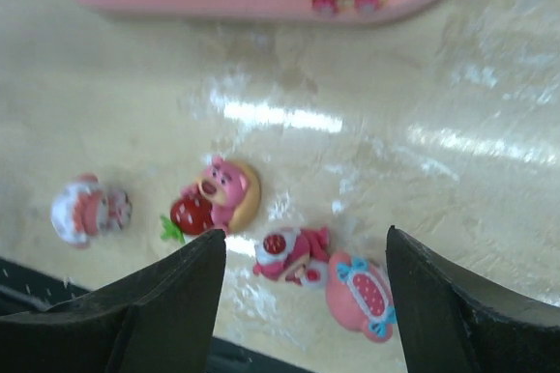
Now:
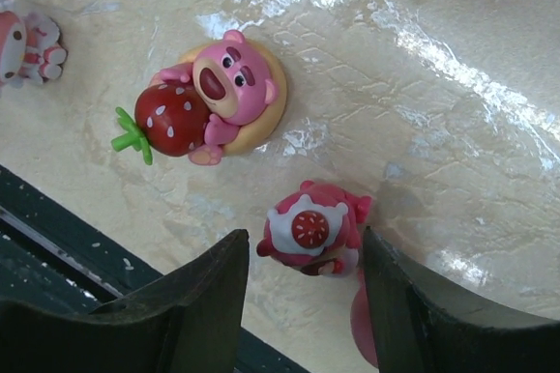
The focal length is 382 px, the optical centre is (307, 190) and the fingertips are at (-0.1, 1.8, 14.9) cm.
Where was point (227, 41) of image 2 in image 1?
[213, 163]
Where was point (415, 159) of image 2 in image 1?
[347, 194]
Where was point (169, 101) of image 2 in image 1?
[185, 202]
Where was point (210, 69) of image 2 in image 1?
[206, 180]
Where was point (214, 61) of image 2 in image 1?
[207, 175]
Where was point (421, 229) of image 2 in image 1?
[369, 238]
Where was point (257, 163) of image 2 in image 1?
[254, 232]
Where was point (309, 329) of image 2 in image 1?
[324, 343]
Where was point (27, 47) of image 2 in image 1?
[109, 208]
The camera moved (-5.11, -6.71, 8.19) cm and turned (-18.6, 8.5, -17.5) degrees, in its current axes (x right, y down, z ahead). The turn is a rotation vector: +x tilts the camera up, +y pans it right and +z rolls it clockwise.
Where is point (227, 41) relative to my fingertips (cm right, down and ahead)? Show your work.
Match in image 1: (213, 163)
Lens distortion: small
Corrected for the turn = (213, 163) rotated by (18.6, -8.5, 17.5) degrees = (174, -14)
Shift in y = -14 - 41 = -55 px
Pixels from centre = -14 - 190 = -204 px
Depth = (focal length · move down - pixels from centre · move ahead) / shift = (382 · (-6.71) - (-204) · 8.19) / (-55) = (-2563.22 - (-1670.76)) / (-55) = -892.46 / (-55) = 16.2 cm
Right of the camera = (x - centre x) · depth / focal length = (227 - 307) · 16.2 / 382 = -3.4 cm
Down from the camera = (y - centre y) · depth / focal length = (41 - 190) · 16.2 / 382 = -6.3 cm
From the fingertips = (right, down, depth) - fingertips = (-3.4, -6.3, 16.2) - (-0.1, 1.8, 14.9) = (-3.3, -8.1, 1.3) cm
Between the fingers? no
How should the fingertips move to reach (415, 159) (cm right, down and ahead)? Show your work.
Match in image 1: (347, 194)
Lens distortion: small
Corrected for the turn = (347, 194) rotated by (18.6, -8.5, 17.5) degrees = (307, 72)
Shift in x = 307 - 415 = -108 px
Pixels from centre = 307 - 307 = 0 px
Depth = (focal length · move right - pixels from centre · move ahead) / shift = (382 · (-5.11) - 0 · 8.19) / (-108) = (-1952.02 - 0) / (-108) = -1952.02 / (-108) = 18.1 cm
Right of the camera = (x - centre x) · depth / focal length = (415 - 307) · 18.1 / 382 = 5.1 cm
Down from the camera = (y - centre y) · depth / focal length = (159 - 190) · 18.1 / 382 = -1.5 cm
From the fingertips = (right, down, depth) - fingertips = (5.1, -1.5, 18.1) - (-0.1, 1.8, 14.9) = (5.2, -3.3, 3.2) cm
Between the fingers? no
